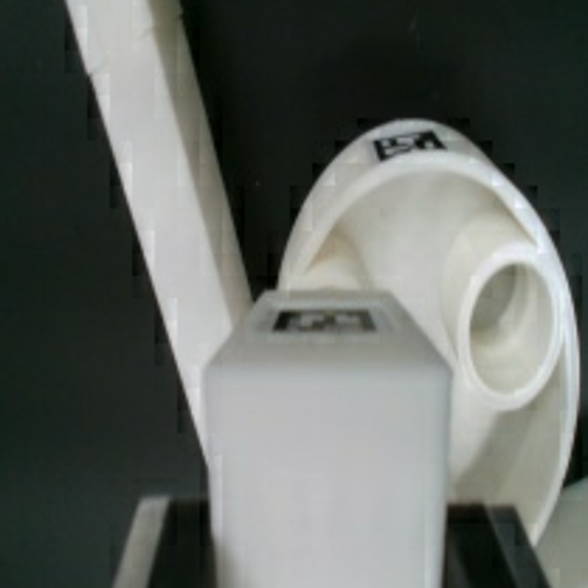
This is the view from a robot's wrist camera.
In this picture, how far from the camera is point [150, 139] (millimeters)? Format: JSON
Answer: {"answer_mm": 134}
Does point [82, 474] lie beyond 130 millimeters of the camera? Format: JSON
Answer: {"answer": true}
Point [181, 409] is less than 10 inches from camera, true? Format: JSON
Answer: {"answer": true}
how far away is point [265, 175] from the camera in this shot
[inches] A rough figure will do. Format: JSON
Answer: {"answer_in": 7}
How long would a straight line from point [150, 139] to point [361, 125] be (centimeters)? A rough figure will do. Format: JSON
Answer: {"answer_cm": 7}
